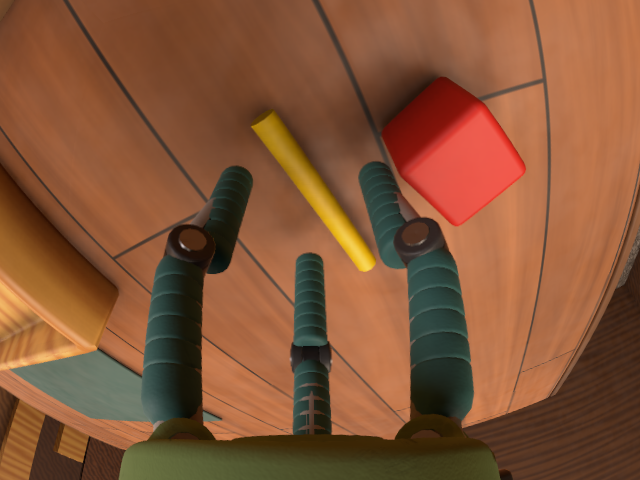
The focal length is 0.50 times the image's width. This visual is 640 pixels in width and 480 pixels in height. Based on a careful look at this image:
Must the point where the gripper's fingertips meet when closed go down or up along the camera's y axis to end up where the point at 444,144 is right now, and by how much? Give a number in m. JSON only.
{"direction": "up", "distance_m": 0.025}

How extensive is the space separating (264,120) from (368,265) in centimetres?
9.6

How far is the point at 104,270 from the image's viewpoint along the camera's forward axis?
0.191m

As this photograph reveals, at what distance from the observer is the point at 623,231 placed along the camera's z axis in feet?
0.591

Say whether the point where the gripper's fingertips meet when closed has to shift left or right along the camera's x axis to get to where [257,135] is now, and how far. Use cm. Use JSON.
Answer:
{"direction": "left", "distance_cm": 2.2}

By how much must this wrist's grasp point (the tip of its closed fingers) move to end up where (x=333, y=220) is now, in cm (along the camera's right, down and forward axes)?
(1.2, -0.3, 2.4)

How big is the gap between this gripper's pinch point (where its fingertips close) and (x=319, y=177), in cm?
2.6

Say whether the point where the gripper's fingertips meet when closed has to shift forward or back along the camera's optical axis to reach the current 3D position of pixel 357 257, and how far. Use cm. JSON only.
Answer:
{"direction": "forward", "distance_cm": 4.1}

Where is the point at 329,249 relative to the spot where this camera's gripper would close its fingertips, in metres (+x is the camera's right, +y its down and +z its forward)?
(0.011, 0.012, 0.053)

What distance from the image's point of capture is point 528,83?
0.116m

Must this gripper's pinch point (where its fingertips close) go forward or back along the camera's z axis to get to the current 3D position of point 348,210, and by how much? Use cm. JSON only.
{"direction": "forward", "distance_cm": 3.5}

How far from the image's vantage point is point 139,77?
0.367 feet

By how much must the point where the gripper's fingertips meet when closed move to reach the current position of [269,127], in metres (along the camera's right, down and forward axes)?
(-0.015, -0.038, -0.009)

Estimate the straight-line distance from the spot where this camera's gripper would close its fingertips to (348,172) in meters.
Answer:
0.037

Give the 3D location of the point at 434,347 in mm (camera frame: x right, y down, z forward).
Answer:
(24, 22, 61)

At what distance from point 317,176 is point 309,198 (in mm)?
11

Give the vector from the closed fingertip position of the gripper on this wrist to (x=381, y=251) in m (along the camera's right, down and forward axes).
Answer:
(0.023, 0.010, -0.038)

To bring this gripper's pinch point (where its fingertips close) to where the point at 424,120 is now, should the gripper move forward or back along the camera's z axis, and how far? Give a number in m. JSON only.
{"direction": "back", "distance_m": 0.022}

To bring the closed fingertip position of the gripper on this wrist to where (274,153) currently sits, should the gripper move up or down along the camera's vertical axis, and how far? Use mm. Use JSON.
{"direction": "up", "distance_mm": 30}
